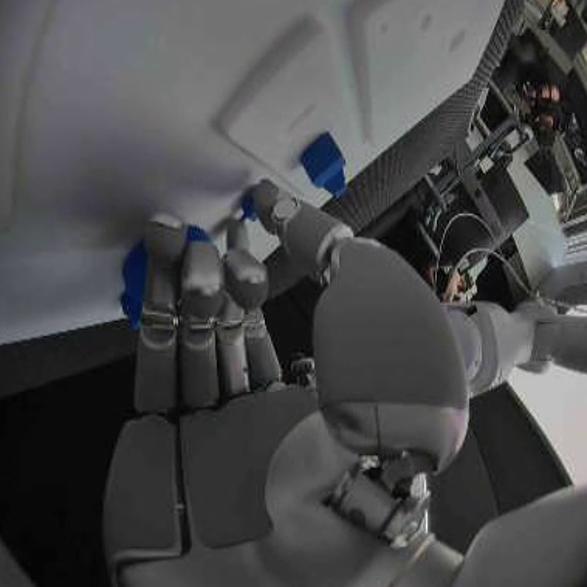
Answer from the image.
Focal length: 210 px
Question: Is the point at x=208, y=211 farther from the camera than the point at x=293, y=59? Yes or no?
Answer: Yes

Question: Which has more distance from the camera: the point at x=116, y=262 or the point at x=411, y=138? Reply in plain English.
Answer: Of the point at x=411, y=138 and the point at x=116, y=262, the camera is farther from the point at x=411, y=138.

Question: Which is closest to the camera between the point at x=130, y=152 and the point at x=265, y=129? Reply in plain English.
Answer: Looking at the point at x=130, y=152 and the point at x=265, y=129, the camera sits closer to the point at x=130, y=152.

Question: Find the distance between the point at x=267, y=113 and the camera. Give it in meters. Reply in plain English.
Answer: The camera's distance to the point at x=267, y=113 comes out to 0.07 m.

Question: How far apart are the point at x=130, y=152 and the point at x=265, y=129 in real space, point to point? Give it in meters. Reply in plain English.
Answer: The direct distance between the point at x=130, y=152 and the point at x=265, y=129 works out to 0.06 m.

